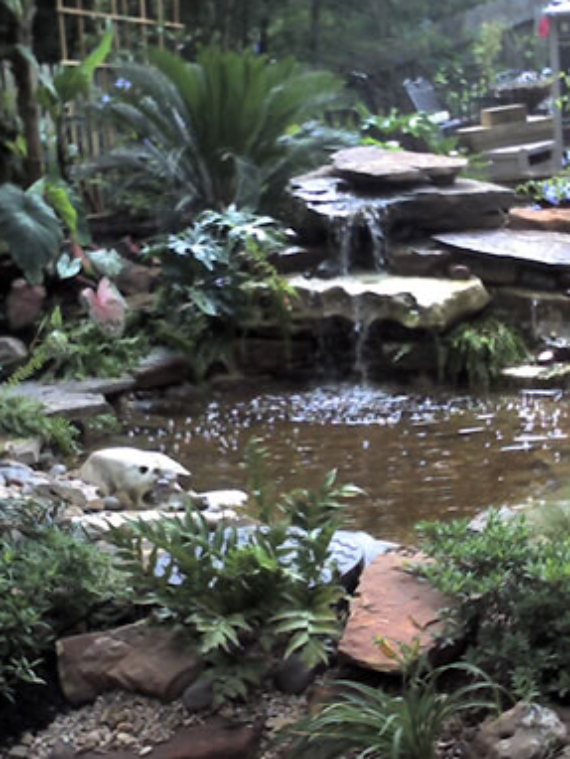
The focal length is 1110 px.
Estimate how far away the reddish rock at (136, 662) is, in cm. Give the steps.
Edge pixels: (56, 667), (199, 659)
Real size ≈ 31.4 cm
Size in pixels = √((199 − 56)² + (667 − 659)²) = 143 px
Distance = focal length × real size / size in pixels = 1110 × 31.4 / 143 = 243.7 cm
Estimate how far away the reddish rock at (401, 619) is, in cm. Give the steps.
Edge pixels: (396, 549), (396, 674)
Real size ≈ 26.6 cm
Size in pixels = 674 − 549 = 125 px
Distance = focal length × real size / size in pixels = 1110 × 26.6 / 125 = 236.2 cm
